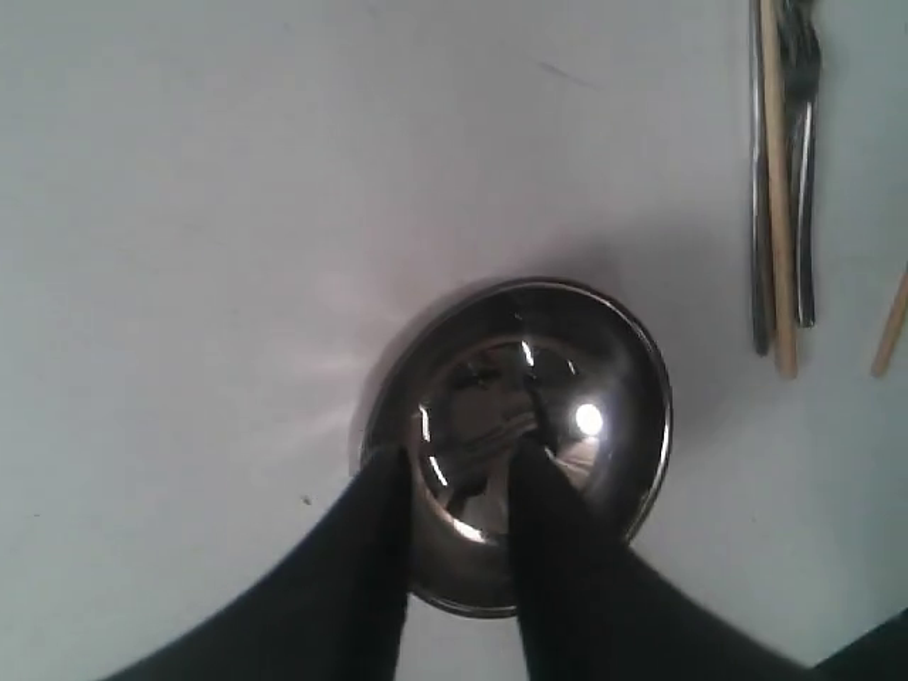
> how far forward must the claw go to be level with the round steel bowl at (598,362)
[meters] A rough figure will do. Reply in plain English.
0.15 metres in the pointing direction.
> With respect to the gripper, is the round steel bowl at (598,362) located on the left or on the right? Reply in plain English.
I'd say right.
